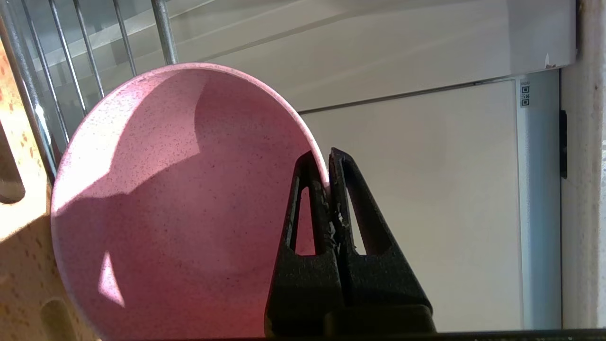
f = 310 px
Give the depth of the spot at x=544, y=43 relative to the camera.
about 7.5 in
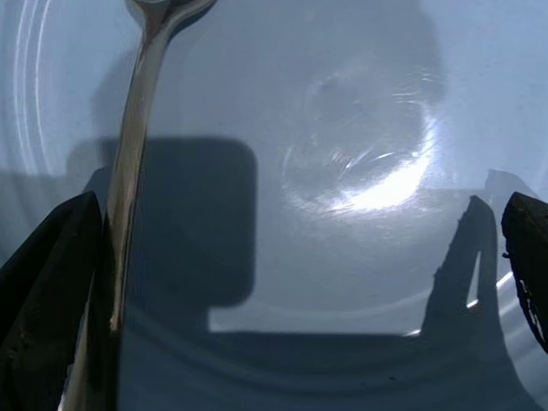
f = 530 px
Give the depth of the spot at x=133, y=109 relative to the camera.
about 5.2 in
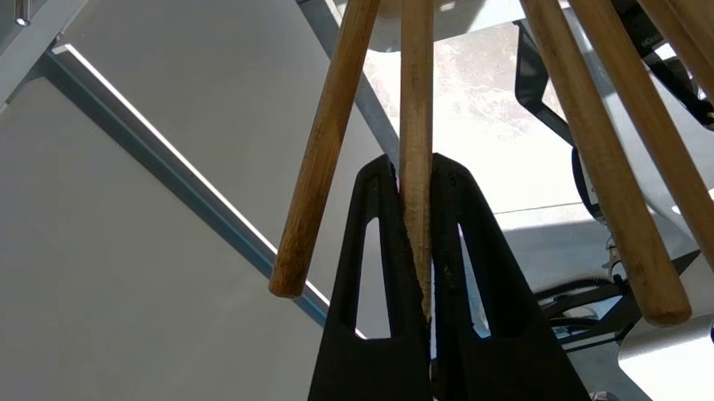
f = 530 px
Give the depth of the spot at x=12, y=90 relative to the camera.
about 14.2 in
